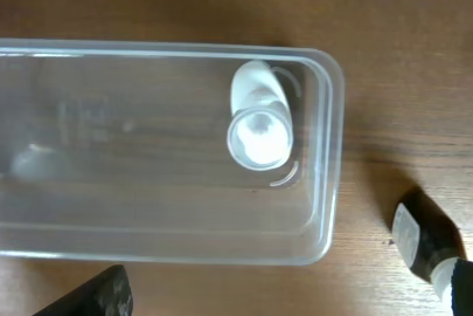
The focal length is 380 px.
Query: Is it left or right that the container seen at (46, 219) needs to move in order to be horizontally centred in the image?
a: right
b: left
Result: a
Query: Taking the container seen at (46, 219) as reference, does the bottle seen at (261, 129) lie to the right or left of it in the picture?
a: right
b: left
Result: a
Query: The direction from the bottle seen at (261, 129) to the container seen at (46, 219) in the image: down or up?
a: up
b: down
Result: b
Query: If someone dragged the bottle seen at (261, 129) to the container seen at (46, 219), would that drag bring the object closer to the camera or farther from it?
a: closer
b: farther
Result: b
